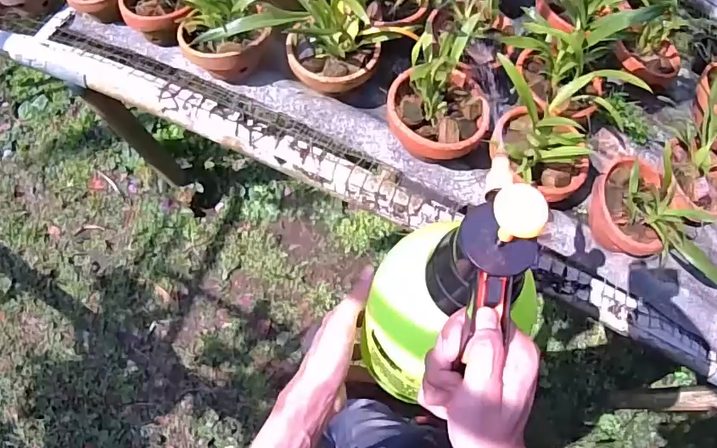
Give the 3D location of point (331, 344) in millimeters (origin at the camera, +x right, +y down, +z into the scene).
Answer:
(-23, 102, 437)

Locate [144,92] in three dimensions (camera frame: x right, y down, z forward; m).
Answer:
(-0.353, -0.225, 0.803)

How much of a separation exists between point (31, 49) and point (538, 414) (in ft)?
5.073

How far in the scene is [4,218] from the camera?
1412 millimetres

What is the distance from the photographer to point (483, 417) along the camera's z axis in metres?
0.285

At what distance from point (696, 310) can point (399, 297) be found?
62.6cm

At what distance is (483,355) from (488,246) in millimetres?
67

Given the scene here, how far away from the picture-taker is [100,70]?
804mm

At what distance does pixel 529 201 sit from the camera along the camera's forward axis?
282mm

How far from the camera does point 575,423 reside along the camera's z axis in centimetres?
136.0

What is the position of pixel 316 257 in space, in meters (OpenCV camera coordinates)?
(-0.120, 0.096, 1.510)

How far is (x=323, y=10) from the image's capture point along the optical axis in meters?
0.655

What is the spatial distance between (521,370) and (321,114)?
0.602m

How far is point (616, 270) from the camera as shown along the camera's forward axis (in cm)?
74.9

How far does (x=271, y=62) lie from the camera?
792mm

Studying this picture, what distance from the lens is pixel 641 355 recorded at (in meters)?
1.407
